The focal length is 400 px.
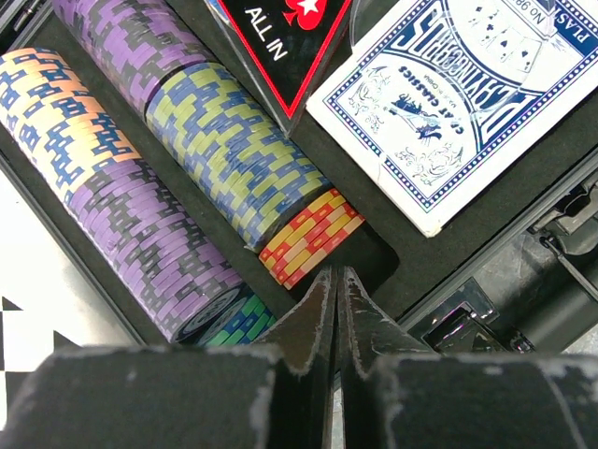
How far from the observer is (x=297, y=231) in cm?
13.9

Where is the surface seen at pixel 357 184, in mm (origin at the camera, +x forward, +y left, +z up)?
(147, -22, 15)

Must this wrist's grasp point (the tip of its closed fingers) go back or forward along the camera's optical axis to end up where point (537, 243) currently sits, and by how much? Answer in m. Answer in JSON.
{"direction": "forward", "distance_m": 0.025}

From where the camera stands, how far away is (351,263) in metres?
0.15

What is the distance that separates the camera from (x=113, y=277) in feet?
0.59

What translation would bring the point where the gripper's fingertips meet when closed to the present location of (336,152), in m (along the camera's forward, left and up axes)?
(0.001, 0.000, 0.046)

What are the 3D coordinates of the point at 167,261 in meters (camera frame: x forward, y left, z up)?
(0.156, 0.048, -0.014)

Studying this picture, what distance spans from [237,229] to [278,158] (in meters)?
0.03

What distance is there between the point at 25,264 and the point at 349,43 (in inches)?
7.11

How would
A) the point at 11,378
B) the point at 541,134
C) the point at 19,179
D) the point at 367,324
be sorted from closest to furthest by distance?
1. the point at 367,324
2. the point at 541,134
3. the point at 19,179
4. the point at 11,378

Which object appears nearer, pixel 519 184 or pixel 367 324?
pixel 367 324

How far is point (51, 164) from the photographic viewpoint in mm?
169

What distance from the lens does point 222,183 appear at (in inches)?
5.73

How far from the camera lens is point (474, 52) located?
12.6 cm

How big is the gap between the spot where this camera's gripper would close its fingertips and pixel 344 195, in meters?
0.03

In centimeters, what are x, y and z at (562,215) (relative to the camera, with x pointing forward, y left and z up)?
(12.7, -8.9, 0.3)

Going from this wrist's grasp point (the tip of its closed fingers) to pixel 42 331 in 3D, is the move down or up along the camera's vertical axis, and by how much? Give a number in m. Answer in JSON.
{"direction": "down", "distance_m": 0.045}

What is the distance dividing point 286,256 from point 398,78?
0.235ft

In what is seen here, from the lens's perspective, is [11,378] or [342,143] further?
[11,378]

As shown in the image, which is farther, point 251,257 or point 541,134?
point 251,257

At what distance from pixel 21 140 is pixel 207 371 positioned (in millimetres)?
184

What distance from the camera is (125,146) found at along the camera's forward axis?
175 millimetres

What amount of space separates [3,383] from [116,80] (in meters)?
0.21

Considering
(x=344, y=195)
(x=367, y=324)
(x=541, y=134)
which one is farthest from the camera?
(x=344, y=195)

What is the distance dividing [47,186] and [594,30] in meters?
0.22

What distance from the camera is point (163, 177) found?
17.3cm

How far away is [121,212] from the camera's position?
16.1 cm
